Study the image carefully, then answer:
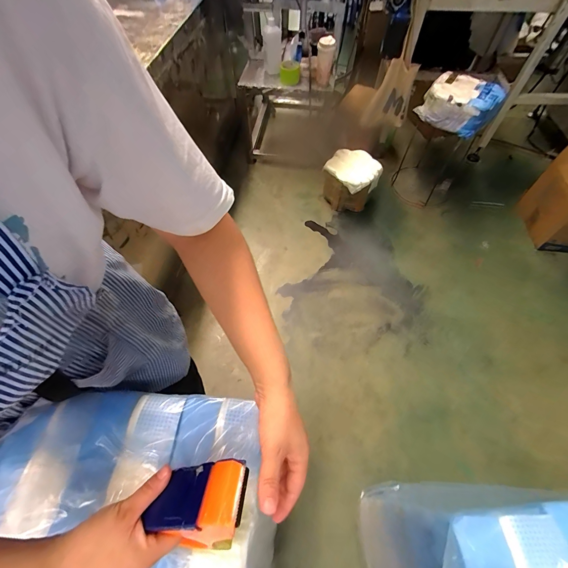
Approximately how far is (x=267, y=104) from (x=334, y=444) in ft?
7.440

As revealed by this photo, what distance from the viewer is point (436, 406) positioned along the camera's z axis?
44.53 inches

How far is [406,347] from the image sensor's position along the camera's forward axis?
128.4 cm

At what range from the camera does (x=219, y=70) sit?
1.811 m

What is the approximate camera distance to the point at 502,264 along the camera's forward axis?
1621 mm

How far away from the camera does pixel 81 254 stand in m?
0.250

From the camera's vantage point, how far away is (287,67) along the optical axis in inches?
59.74

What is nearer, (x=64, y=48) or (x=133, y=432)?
(x=64, y=48)

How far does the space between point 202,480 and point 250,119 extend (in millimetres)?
1927

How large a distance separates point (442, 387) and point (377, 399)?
0.262 metres

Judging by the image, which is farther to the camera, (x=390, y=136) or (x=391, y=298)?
(x=390, y=136)

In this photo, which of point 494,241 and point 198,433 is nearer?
point 198,433

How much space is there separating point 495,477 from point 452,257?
1.092 m

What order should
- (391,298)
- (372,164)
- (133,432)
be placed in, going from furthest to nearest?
(372,164) > (391,298) > (133,432)

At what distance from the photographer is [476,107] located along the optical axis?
134.4 cm

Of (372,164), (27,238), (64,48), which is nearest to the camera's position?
(64,48)

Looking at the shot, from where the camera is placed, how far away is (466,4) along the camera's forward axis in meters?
1.388

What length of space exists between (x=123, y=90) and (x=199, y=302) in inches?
50.86

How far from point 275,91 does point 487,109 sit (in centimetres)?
101.5

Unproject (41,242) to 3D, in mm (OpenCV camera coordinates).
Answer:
(-170, -29, 210)

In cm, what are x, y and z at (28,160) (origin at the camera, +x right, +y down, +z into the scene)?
(-14.6, -7.1, 17.1)

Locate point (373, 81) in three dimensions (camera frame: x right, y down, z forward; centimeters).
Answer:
(55.6, -125.5, 184.5)

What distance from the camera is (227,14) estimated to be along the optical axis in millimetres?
1560
